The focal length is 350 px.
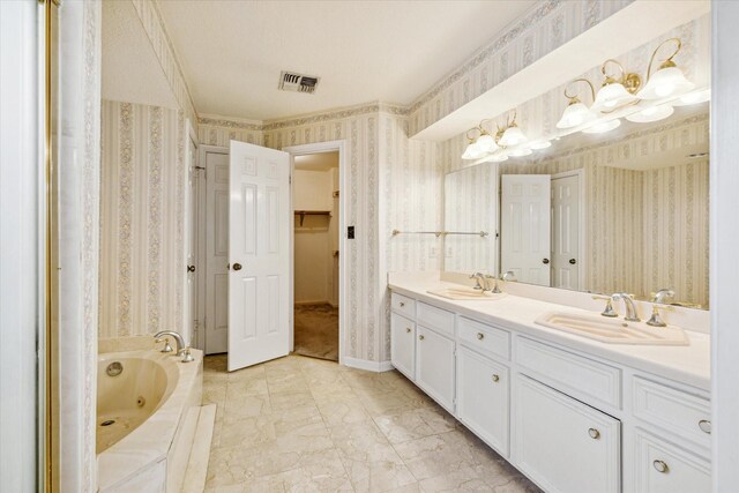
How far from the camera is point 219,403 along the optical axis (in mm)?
2467

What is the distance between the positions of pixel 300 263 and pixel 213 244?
277cm

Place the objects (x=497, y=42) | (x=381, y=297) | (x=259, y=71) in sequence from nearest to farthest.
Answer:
(x=497, y=42) → (x=259, y=71) → (x=381, y=297)

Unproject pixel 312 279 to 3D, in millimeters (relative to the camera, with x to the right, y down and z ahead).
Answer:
(-1001, 586, 6168)

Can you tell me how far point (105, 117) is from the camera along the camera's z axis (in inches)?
92.2

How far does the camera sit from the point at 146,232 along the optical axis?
7.98 feet

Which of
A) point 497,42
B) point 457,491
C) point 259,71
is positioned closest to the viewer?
point 457,491

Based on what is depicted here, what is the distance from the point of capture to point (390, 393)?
2639mm

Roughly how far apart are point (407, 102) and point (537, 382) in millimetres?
2422

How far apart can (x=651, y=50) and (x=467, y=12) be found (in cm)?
88

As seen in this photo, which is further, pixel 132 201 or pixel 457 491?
pixel 132 201

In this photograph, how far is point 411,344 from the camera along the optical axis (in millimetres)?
2672

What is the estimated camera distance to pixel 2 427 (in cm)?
63

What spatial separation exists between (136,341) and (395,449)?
5.89 feet

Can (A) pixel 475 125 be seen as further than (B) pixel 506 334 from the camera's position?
Yes

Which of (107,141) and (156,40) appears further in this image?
(107,141)

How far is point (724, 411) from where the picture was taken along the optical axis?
628 millimetres

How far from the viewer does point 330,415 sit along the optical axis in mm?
2309

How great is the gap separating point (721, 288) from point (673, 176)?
1181mm

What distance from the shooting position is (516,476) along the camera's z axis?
1713 millimetres

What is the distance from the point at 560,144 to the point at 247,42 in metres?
1.98

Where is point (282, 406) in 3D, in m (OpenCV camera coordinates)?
(-0.60, 1.10, 2.42)

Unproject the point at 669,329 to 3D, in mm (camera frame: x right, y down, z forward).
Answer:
(1222, 339, 1437)
